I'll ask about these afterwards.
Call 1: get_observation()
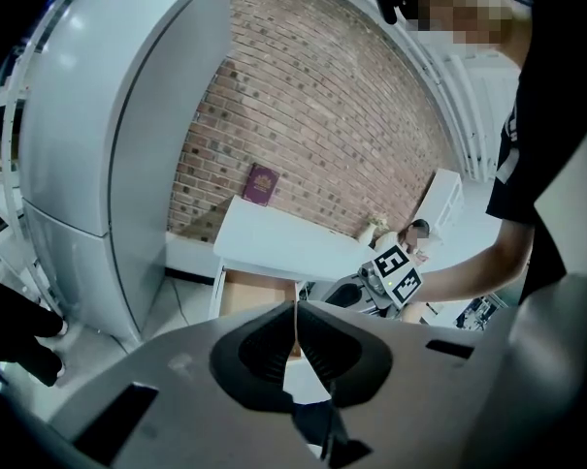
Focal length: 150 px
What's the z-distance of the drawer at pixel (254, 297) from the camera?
56.6 cm.
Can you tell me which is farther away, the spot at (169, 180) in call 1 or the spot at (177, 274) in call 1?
The spot at (177, 274) in call 1.
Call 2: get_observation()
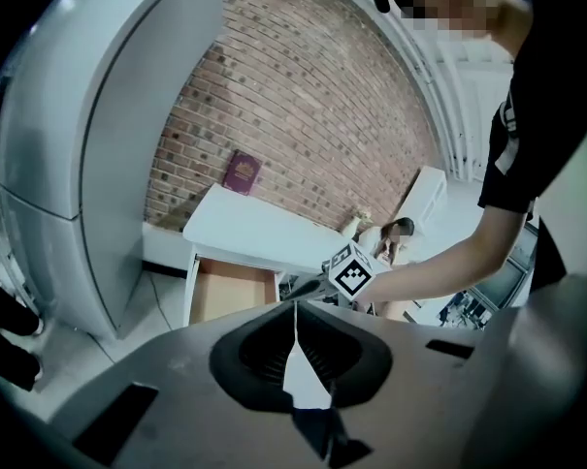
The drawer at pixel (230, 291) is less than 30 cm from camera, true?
No.
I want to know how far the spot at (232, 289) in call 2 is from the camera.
52.5 cm.
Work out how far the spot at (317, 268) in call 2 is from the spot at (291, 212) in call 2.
63.4 cm.
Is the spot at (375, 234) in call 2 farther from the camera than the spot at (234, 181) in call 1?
Yes.
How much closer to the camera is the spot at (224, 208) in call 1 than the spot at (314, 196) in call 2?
20.7 cm.
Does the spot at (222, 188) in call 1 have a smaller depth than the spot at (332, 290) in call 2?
No.
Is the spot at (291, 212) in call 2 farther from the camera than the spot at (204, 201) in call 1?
Yes.
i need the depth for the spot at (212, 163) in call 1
72.0 cm.
